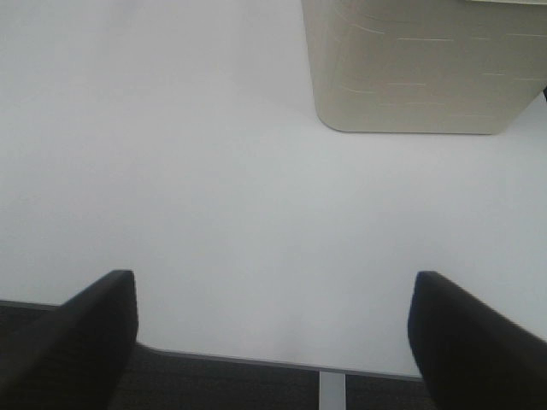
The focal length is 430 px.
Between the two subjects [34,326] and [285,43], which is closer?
[34,326]

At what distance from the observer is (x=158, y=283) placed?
359 millimetres

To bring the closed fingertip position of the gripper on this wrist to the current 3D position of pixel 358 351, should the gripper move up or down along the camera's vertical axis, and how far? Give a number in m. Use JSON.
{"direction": "down", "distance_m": 0.096}

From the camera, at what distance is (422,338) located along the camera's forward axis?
11.3 cm

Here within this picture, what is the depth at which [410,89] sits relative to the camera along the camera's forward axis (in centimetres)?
39.4

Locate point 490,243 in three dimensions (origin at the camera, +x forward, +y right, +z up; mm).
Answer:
(396, 199, -49)

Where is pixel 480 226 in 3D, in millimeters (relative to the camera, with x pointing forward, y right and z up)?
(405, 195, -34)

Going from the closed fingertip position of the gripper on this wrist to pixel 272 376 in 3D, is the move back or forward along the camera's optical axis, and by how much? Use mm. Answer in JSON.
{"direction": "forward", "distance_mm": 214}

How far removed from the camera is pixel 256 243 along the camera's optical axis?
0.383m

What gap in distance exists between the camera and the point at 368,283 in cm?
36.9

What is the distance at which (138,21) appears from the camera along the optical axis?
53.2 cm

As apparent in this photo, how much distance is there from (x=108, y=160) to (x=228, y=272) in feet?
0.554

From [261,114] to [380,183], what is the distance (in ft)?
0.480

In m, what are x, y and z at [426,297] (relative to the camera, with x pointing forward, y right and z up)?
(0.110, 0.039, -0.027)

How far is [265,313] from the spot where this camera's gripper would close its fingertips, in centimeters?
24.0

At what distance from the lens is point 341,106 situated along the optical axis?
0.423 metres

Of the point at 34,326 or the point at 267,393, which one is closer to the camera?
the point at 34,326

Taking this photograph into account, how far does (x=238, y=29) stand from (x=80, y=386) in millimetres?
508

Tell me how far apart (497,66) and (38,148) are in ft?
1.416

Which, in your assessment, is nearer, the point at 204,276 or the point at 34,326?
the point at 34,326

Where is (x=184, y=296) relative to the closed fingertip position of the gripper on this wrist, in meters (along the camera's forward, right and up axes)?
(0.233, -0.074, -0.057)

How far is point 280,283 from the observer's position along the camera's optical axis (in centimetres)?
36.4

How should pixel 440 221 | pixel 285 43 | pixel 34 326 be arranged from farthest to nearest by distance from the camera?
pixel 285 43 > pixel 440 221 > pixel 34 326

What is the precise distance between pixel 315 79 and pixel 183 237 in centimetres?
21.3

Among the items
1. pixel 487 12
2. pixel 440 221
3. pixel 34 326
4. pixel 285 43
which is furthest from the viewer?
pixel 285 43

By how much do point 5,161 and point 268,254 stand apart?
26.8 cm

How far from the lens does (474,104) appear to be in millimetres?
415
